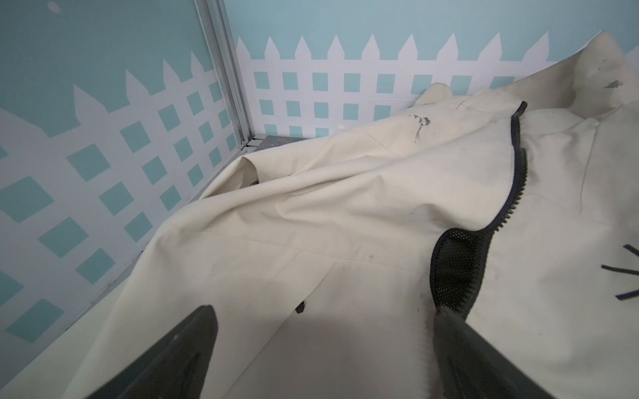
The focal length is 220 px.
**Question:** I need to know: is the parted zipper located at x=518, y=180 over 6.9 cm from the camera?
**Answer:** Yes.

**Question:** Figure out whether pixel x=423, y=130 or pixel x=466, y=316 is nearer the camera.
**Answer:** pixel x=466, y=316

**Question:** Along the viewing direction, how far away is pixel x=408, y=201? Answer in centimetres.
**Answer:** 16.3

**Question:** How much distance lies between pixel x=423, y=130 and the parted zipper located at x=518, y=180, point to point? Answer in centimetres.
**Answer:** 10.5

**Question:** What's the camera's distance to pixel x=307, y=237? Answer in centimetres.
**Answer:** 17.2

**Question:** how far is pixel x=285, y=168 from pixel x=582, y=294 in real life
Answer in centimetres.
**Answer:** 22.4

